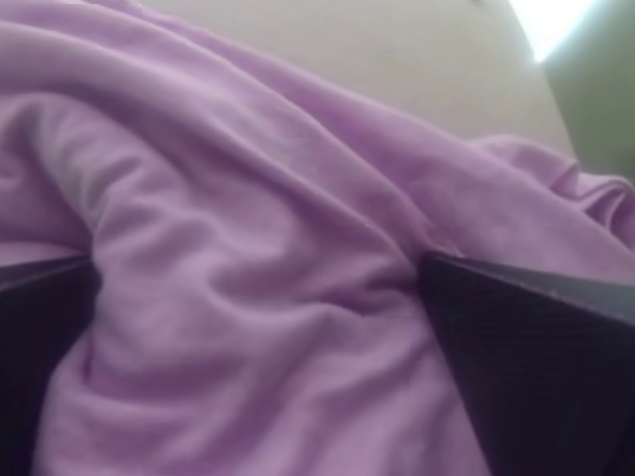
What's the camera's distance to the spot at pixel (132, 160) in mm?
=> The spot at pixel (132, 160) appears at a camera distance of 89 millimetres.
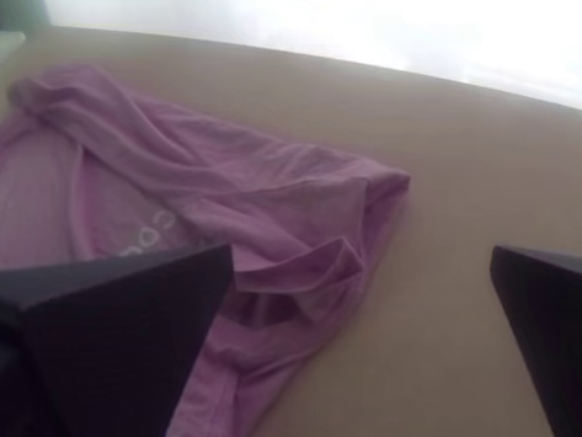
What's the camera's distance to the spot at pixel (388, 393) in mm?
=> The spot at pixel (388, 393) appears at a camera distance of 261 millimetres.
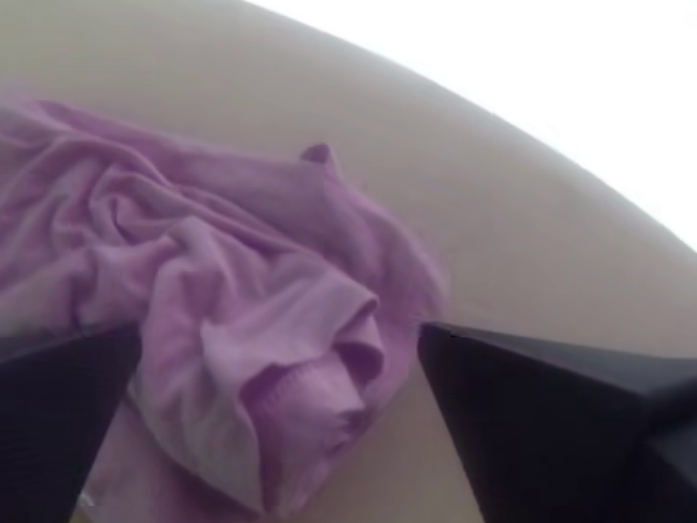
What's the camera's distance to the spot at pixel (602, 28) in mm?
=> The spot at pixel (602, 28) appears at a camera distance of 406 millimetres.
